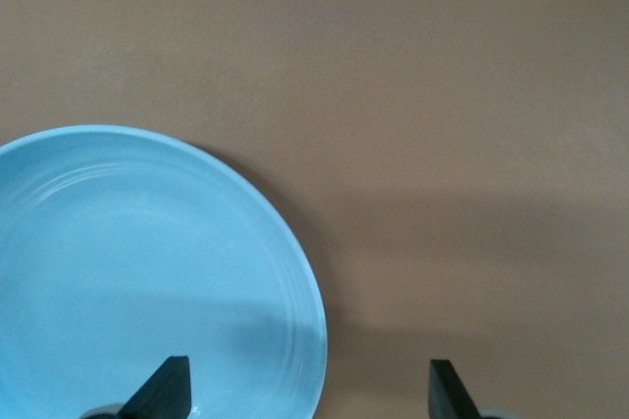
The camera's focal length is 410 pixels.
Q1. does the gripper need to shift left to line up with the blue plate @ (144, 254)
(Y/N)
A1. Y

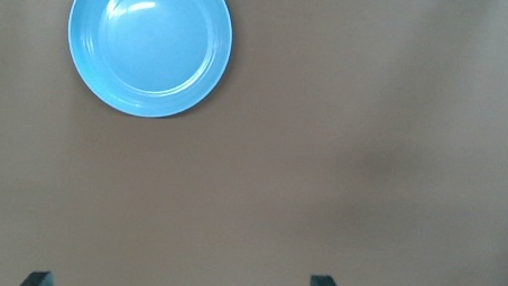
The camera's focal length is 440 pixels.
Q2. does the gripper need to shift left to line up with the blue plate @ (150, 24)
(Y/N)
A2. Y

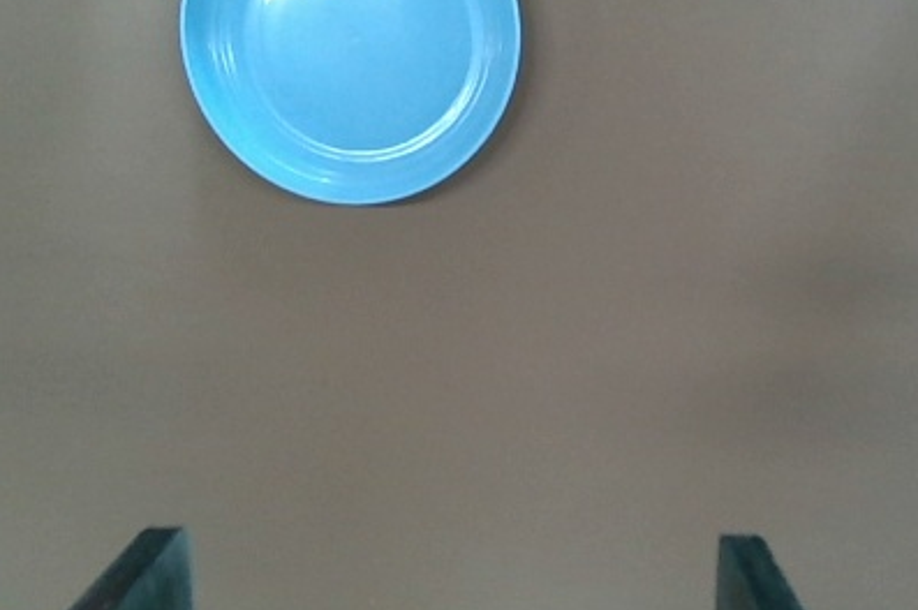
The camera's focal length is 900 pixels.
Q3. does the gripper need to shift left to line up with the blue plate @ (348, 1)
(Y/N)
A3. Y

